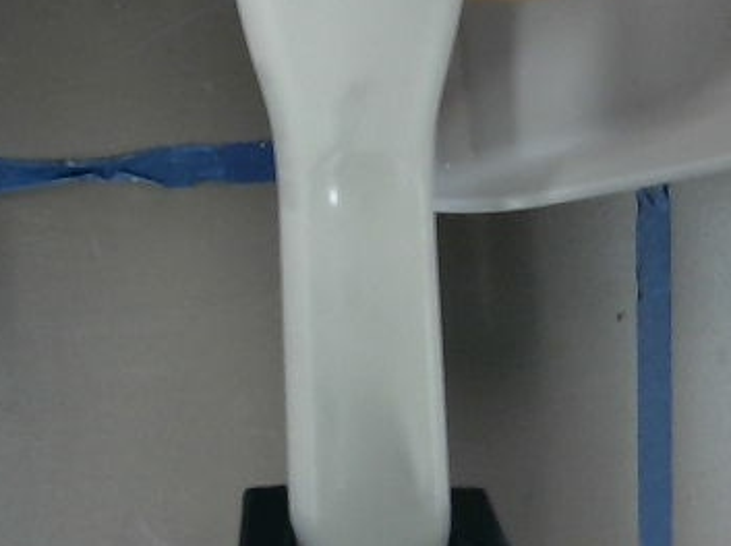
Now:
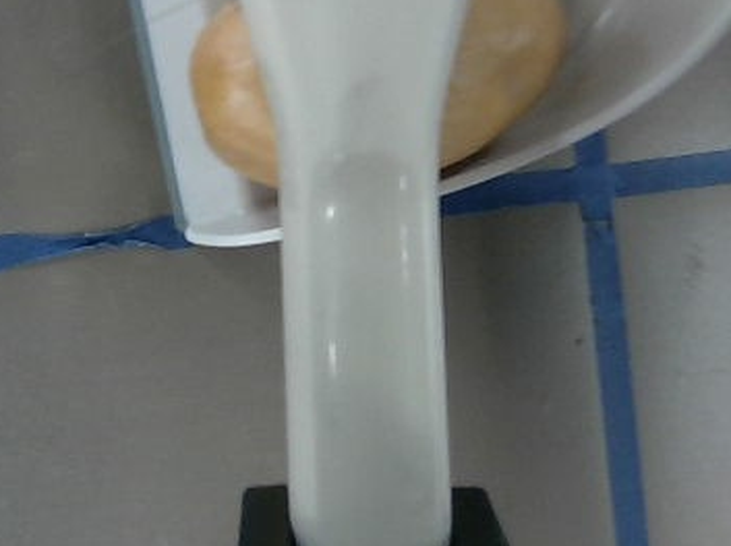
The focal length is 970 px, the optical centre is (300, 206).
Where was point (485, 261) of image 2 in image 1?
[531, 223]
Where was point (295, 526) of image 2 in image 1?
on the gripper
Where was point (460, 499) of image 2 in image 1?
on the gripper
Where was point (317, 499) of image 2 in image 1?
moved
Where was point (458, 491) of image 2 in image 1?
on the gripper
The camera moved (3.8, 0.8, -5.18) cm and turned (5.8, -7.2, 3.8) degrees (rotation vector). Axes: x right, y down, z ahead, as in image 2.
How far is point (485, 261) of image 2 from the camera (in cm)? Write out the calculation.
Match in image 1: (531, 223)
Lens distortion: small
Without the rotation = (531, 223) rotated by (-5.8, 7.2, -3.8) degrees = (670, 304)
Parallax in x = 670 - 485 = 185 px
Pixels from centre = 670 - 300 = 370 px
Depth = (focal length * move right - pixels from centre * move ahead) / parallax = (970 * 3.8 - 370 * (-5.18)) / 185 = (3686 - (-1916.6)) / 185 = 5602.6 / 185 = 30.3 cm
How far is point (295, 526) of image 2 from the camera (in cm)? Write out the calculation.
Match in image 1: it moves with the camera, so can't triangulate
Estimated depth: about 14.2 cm
